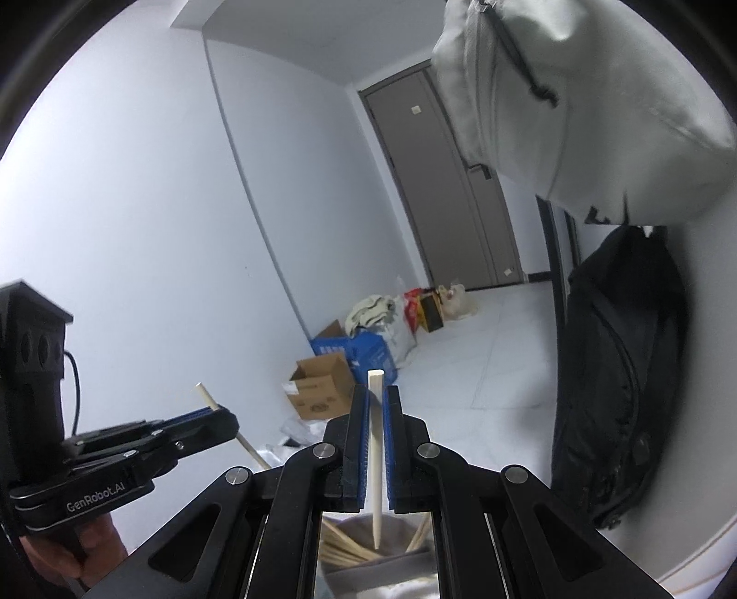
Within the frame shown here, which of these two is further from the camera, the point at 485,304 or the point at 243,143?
the point at 485,304

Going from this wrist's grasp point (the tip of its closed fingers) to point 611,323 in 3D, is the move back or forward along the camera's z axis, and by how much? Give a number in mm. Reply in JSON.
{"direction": "forward", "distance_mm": 70}

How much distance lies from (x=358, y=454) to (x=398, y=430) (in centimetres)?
1.9

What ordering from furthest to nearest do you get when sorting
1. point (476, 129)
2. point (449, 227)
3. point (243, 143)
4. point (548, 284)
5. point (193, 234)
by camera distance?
point (449, 227) → point (548, 284) → point (243, 143) → point (193, 234) → point (476, 129)

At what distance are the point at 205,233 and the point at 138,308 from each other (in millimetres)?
417

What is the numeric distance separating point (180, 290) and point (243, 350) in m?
0.37

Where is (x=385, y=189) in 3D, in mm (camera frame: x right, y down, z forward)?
(88, -1128, 2258)

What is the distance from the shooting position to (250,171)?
117.0 cm

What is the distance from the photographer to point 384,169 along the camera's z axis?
2197 mm

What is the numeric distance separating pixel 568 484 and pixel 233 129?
174.3 centimetres

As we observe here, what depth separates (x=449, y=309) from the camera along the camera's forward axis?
1924mm

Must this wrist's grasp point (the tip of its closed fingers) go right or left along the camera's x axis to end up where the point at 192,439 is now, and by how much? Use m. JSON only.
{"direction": "left", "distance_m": 0.096}

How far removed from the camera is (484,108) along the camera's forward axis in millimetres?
129

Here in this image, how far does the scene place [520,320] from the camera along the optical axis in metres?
1.60

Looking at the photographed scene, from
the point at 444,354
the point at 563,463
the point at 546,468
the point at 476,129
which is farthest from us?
the point at 444,354

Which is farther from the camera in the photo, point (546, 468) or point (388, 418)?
point (546, 468)

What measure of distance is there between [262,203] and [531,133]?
136.2cm

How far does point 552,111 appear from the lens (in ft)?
0.34

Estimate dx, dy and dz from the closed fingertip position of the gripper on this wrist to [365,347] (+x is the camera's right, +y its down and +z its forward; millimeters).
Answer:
(-45, 91, 1229)

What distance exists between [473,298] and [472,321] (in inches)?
15.14

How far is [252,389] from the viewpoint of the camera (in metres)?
1.10

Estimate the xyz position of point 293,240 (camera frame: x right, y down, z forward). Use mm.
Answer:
(-423, -415, 1390)

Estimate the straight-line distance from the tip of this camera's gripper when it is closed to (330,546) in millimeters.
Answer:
203

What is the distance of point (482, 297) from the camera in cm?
212.5

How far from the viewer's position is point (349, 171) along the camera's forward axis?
1.86m

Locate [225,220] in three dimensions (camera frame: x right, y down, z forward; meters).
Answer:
(-0.655, -0.435, 1.057)
